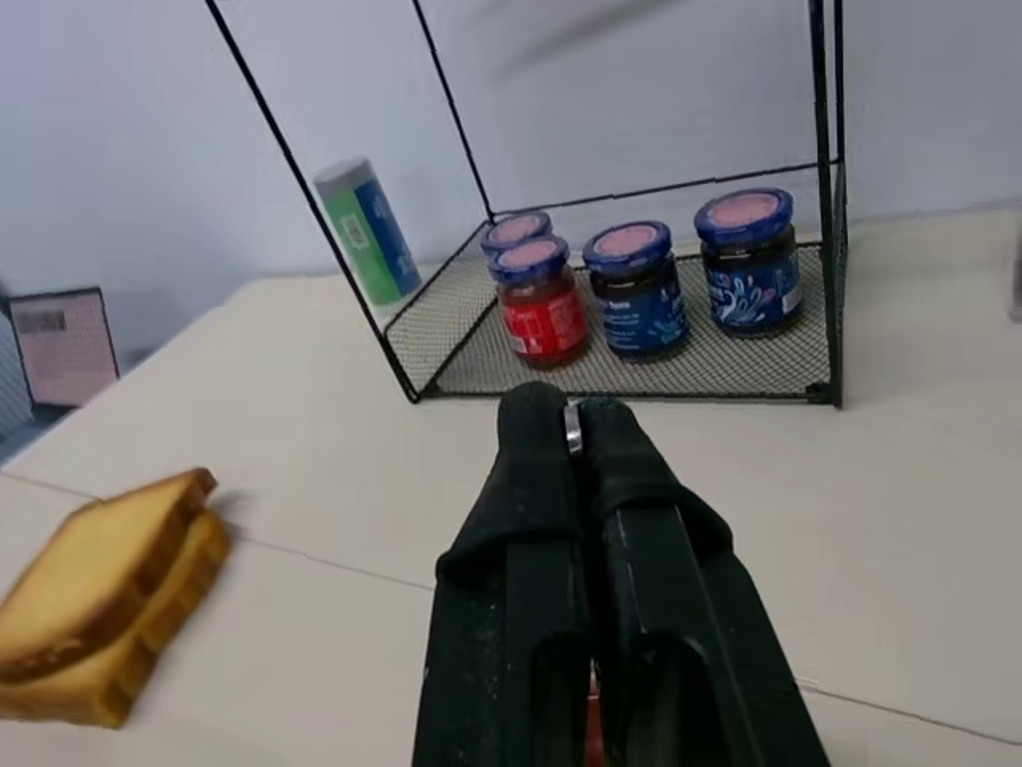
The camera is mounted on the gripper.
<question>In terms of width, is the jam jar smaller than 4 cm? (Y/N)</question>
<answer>N.</answer>
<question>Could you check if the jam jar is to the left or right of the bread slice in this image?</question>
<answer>Right.</answer>
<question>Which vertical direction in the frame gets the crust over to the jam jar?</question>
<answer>Up.</answer>
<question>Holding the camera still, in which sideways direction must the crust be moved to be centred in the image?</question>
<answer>Right.</answer>
